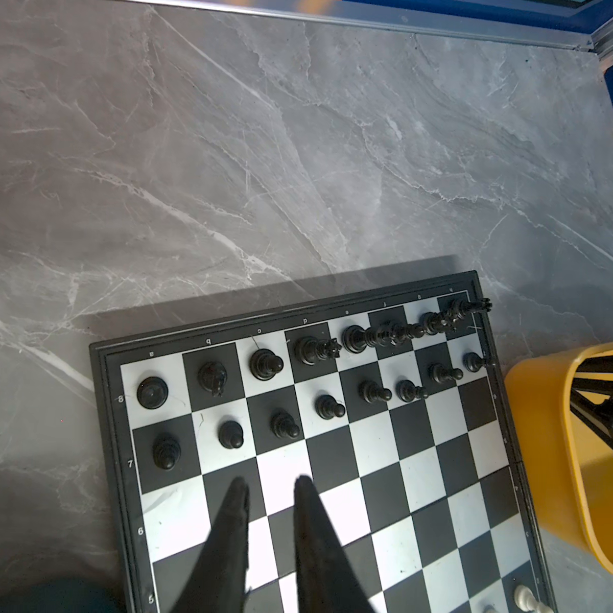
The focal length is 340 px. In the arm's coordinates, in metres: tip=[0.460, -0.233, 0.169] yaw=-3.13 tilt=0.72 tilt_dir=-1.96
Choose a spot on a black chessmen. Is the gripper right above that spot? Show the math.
Black chessmen: pixel (153, 390)
Where the gripper would land: (200, 428)
Gap right in the image ≈ -0.029 m
Gap up in the image ≈ 0.023 m
Image right, in the arm's axes = (cos(yaw), sin(yaw)) = (cos(-3.13), sin(-3.13)) = (-1.000, -0.012)
Image up, in the arm's axes = (-sin(yaw), cos(yaw)) = (0.012, -1.000)
Move = gap right × image right + gap up × image up = -0.029 × (-1.000, -0.012) + 0.023 × (0.012, -1.000) = (0.029, -0.023) m
Goal = tip + move = (0.460, -0.233) + (0.029, -0.023) = (0.489, -0.256) m
Distance to move = √(0.029² + (-0.023)²) = 0.037 m
Lined up (within 0.02 m)? 0.037 ≥ 0.02, so no
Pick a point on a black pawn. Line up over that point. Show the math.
Black pawn: pixel (231, 432)
Where the gripper would land: (200, 428)
Gap right in the image ≈ 0.018 m
Gap up in the image ≈ -0.001 m
Image right, in the arm's axes = (cos(yaw), sin(yaw)) = (cos(-3.13), sin(-3.13)) = (-1.000, -0.012)
Image up, in the arm's axes = (-sin(yaw), cos(yaw)) = (0.012, -1.000)
Move = gap right × image right + gap up × image up = 0.018 × (-1.000, -0.012) + (-0.001) × (0.012, -1.000) = (-0.018, 0.001) m
Goal = tip + move = (0.460, -0.233) + (-0.018, 0.001) = (0.442, -0.232) m
Distance to move = √((-0.018)² + 0.001²) = 0.018 m
Lined up before the move (within 0.02 m)? 0.018 < 0.02, so yes
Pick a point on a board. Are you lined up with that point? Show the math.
Board: pixel (415, 469)
Where the gripper would land: (200, 428)
Gap right in the image ≈ 0.165 m
Gap up in the image ≈ -0.036 m
Image right, in the arm's axes = (cos(yaw), sin(yaw)) = (cos(-3.13), sin(-3.13)) = (-1.000, -0.012)
Image up, in the arm's axes = (-sin(yaw), cos(yaw)) = (0.012, -1.000)
Move = gap right × image right + gap up × image up = 0.165 × (-1.000, -0.012) + (-0.036) × (0.012, -1.000) = (-0.165, 0.034) m
Goal = tip + move = (0.460, -0.233) + (-0.165, 0.034) = (0.295, -0.199) m
Distance to move = √((-0.165)² + 0.034²) = 0.168 m
Lined up (within 0.02 m)? 0.168 ≥ 0.02, so no
